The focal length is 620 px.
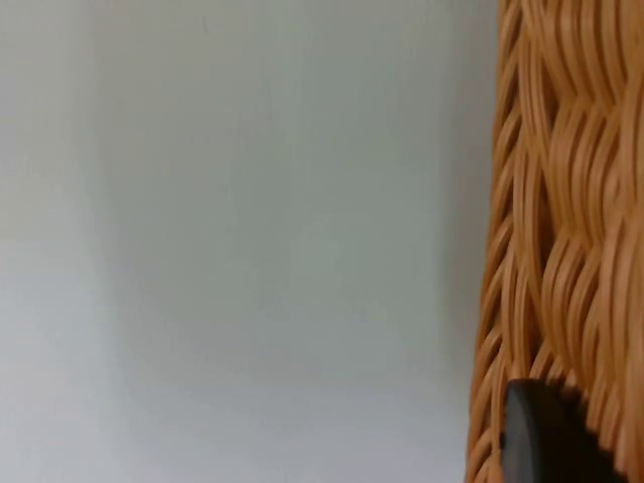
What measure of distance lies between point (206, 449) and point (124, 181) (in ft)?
0.414

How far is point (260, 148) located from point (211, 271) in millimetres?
57

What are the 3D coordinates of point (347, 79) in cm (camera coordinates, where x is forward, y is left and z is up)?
(27.0, -0.9, 7.5)

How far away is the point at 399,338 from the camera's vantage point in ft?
0.994

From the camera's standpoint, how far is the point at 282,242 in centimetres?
27.7

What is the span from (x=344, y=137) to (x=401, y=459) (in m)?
0.164

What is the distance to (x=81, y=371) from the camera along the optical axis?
261 mm

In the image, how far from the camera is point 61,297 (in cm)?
25.4

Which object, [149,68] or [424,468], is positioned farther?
[424,468]

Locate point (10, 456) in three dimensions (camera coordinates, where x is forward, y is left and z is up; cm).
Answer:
(25.9, 13.1, -8.5)

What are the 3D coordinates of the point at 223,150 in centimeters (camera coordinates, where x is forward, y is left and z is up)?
(26.1, 4.3, 4.3)

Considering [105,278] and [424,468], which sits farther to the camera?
[424,468]

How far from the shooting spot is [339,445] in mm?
304

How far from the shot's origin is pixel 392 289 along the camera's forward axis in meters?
0.297

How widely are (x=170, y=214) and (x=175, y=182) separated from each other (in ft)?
0.045

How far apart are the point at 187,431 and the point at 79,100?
0.488 feet

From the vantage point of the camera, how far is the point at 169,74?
0.817 feet

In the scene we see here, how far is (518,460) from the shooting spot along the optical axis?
114mm

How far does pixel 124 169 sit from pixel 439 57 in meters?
0.146

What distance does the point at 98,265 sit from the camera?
256 mm

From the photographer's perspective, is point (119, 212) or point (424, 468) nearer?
point (119, 212)
